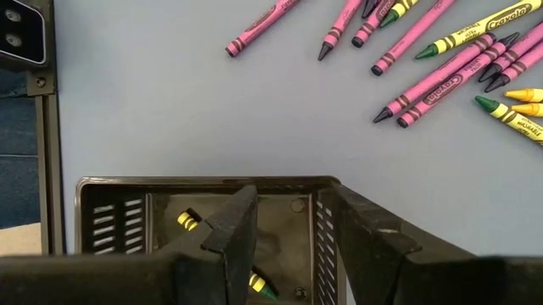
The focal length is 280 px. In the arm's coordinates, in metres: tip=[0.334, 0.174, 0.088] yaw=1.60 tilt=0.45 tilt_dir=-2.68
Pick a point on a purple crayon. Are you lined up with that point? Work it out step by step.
Purple crayon: pixel (485, 41)
Where the gripper would land: (303, 190)
Offset right in the picture ≈ 0.114 m
Offset up in the picture ≈ 0.093 m
Picture right, in the arm's axes = (cos(yaw), sin(yaw)) = (cos(1.60), sin(1.60)) = (-0.029, 1.000)
Picture up, in the arm's axes = (-sin(yaw), cos(yaw)) = (-1.000, -0.029)
Move = offset right × picture right + offset up × picture up = 0.114 × (-0.029, 1.000) + 0.093 × (-1.000, -0.029) = (-0.096, 0.111) m
New position = tip + move = (0.334, 0.174) + (-0.096, 0.111) = (0.238, 0.285) m
Length of the move = √((-0.096)² + 0.111²) = 0.147 m
Lined up (within 0.02 m)? 0.147 ≥ 0.02, so no
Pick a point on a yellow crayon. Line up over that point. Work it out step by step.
Yellow crayon: pixel (439, 45)
Where the gripper would land: (303, 190)
Offset right in the picture ≈ 0.086 m
Offset up in the picture ≈ 0.092 m
Picture right, in the arm's axes = (cos(yaw), sin(yaw)) = (cos(1.60), sin(1.60)) = (-0.029, 1.000)
Picture up, in the arm's axes = (-sin(yaw), cos(yaw)) = (-1.000, -0.029)
Move = offset right × picture right + offset up × picture up = 0.086 × (-0.029, 1.000) + 0.092 × (-1.000, -0.029) = (-0.094, 0.083) m
New position = tip + move = (0.334, 0.174) + (-0.094, 0.083) = (0.240, 0.257) m
Length of the move = √((-0.094)² + 0.083²) = 0.125 m
Lined up before moving (within 0.02 m)? 0.125 ≥ 0.02, so no
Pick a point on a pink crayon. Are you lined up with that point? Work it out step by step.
Pink crayon: pixel (257, 25)
Where the gripper would land: (303, 190)
Offset right in the picture ≈ -0.036 m
Offset up in the picture ≈ 0.112 m
Picture right, in the arm's axes = (cos(yaw), sin(yaw)) = (cos(1.60), sin(1.60)) = (-0.029, 1.000)
Picture up, in the arm's axes = (-sin(yaw), cos(yaw)) = (-1.000, -0.029)
Move = offset right × picture right + offset up × picture up = -0.036 × (-0.029, 1.000) + 0.112 × (-1.000, -0.029) = (-0.111, -0.039) m
New position = tip + move = (0.334, 0.174) + (-0.111, -0.039) = (0.223, 0.135) m
Length of the move = √((-0.111)² + (-0.039)²) = 0.118 m
Lined up (within 0.02 m)? 0.118 ≥ 0.02, so no
